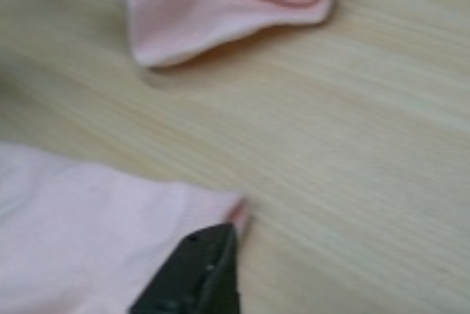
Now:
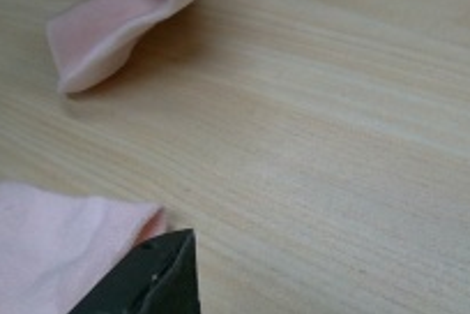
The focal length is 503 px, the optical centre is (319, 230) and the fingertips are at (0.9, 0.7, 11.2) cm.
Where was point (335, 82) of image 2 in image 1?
[412, 75]
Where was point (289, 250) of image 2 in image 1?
[369, 245]
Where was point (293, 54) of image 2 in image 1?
[370, 45]
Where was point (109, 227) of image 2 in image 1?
[193, 213]
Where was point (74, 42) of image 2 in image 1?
[151, 25]
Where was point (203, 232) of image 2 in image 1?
[283, 222]
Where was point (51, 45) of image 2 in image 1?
[129, 25]
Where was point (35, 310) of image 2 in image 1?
[125, 291]
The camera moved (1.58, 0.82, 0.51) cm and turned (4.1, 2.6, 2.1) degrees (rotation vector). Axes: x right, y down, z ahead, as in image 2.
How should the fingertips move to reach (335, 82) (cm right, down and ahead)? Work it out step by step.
Same point in image 1: (412, 75)
Lens distortion: small
With the camera's turn undone = (412, 75) rotated by (-4.1, -2.6, -2.1) degrees = (382, 112)
Disparity in x = 382 − 335 = 47 px
Pixels from centre = 382 − 319 = 63 px
Depth = (focal length × move right − pixels from centre × move ahead) / disparity = (503 × 1.58 − 63 × 0.51) / 47 = (794.74 − 32.13) / 47 = 762.61 / 47 = 16.2 cm
Right of the camera = (x − centre x) × depth / focal length = (335 − 319) × 16.2 / 503 = 0.5 cm
Down from the camera = (y − centre y) × depth / focal length = (82 − 230) × 16.2 / 503 = -4.8 cm
Offset = (right, down, depth) − fingertips = (0.5, -4.8, 16.2) − (0.9, 0.7, 11.2) = (-0.4, -5.5, 5.0) cm
Would the fingertips close on that exact spot? no
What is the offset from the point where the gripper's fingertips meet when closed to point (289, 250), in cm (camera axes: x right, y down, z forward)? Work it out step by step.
Same point in image 1: (369, 245)
Lens distortion: small
With the camera's turn undone = (369, 245) rotated by (-4.1, -2.6, -2.1) degrees = (347, 280)
Disparity in x = 347 − 289 = 58 px
Pixels from centre = 347 − 319 = 28 px
Depth = (focal length × move right − pixels from centre × move ahead) / disparity = (503 × 1.58 − 28 × 0.51) / 58 = (794.74 − 14.28) / 58 = 780.46 / 58 = 13.5 cm
Right of the camera = (x − centre x) × depth / focal length = (289 − 319) × 13.5 / 503 = -0.8 cm
Down from the camera = (y − centre y) × depth / focal length = (250 − 230) × 13.5 / 503 = 0.5 cm
Offset = (right, down, depth) − fingertips = (-0.8, 0.5, 13.5) − (0.9, 0.7, 11.2) = (-1.7, -0.2, 2.3) cm
Would the fingertips close on that exact spot? no
